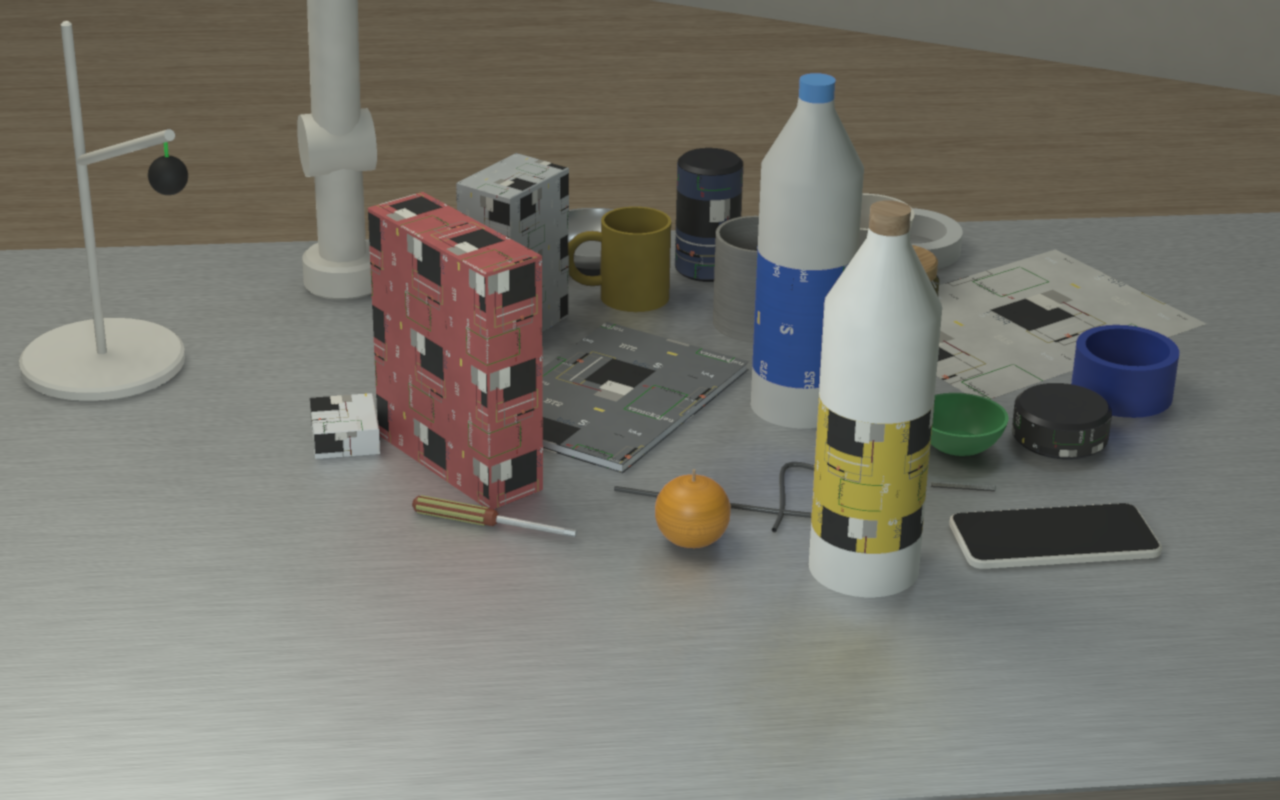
Operator: How far does the can near <1061, 421> lie from the point of view of this shot, in m? Round it. Number only.
Robot: 1.9
Operator: Depth of the bottle near <802, 251> from the viewer, in m? Round it. Number only.
Robot: 1.9
Operator: Depth of the mug near <630, 259> from the viewer, in m? Round it. Number only.
Robot: 2.2
Operator: whether the surface at <981, 413> is farther from the viewer than the surface at <916, 67>
(Y/N)
Robot: N.
Operator: Range to the bowl near <966, 423>, in m? Round it. Number only.
Robot: 2.0
Operator: Estimate the camera's range to the surface at <367, 419>. I need it in m. Round it. Number only.
Robot: 1.9
